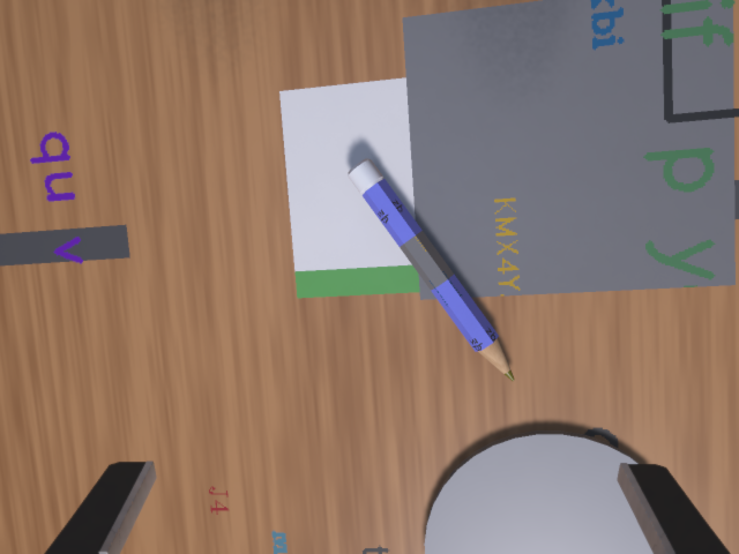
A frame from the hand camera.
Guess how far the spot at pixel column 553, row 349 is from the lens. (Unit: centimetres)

22.3 centimetres

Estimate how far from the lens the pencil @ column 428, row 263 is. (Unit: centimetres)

21.7 centimetres

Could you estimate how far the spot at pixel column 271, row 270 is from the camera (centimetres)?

23.7 centimetres

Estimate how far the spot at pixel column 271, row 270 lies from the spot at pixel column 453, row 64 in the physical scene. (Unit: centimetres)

10.1 centimetres

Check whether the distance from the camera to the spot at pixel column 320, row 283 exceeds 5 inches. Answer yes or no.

Yes

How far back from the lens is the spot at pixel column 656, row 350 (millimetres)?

218 millimetres

